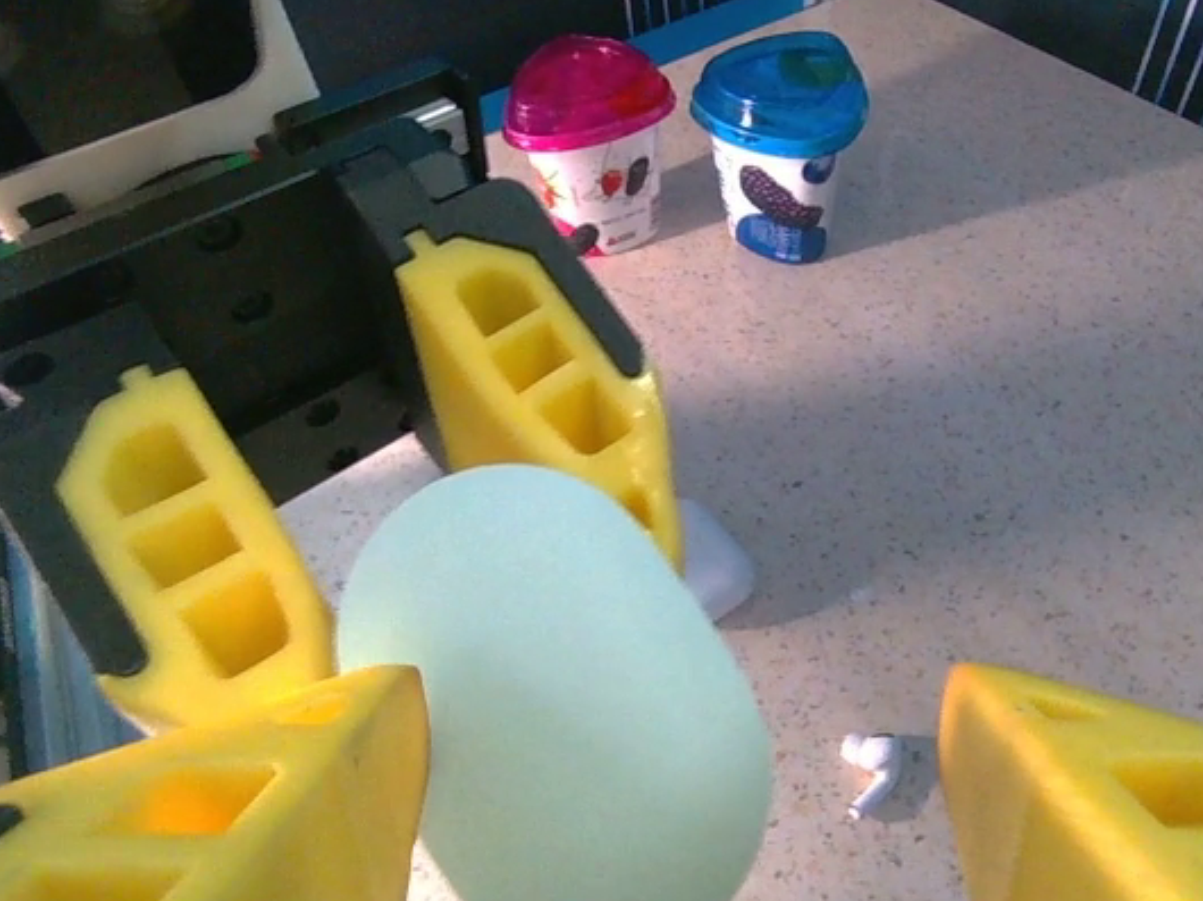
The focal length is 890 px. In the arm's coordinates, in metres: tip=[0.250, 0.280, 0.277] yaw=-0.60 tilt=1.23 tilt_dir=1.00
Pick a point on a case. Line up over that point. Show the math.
Case: at (554, 702)
Spot straight below the gripper: (691, 755)
Offset right in the picture ≈ -0.015 m
Offset up in the picture ≈ 0.003 m
Picture right, in the arm's axes = (cos(yaw), sin(yaw)) = (cos(-0.60), sin(-0.60)) = (0.825, -0.565)
Picture up, in the arm's axes = (-sin(yaw), cos(yaw)) = (0.565, 0.825)
Move = offset right * picture right + offset up * picture up = -0.015 * (0.825, -0.565) + 0.003 * (0.565, 0.825) = (-0.011, 0.011) m
Goal = tip + move = (0.250, 0.280) + (-0.011, 0.011) = (0.239, 0.291) m
Length of the move = sqrt((-0.011)^2 + 0.011^2) = 0.016 m
Lined up already (within 0.02 m)? 0.016 < 0.02, so yes
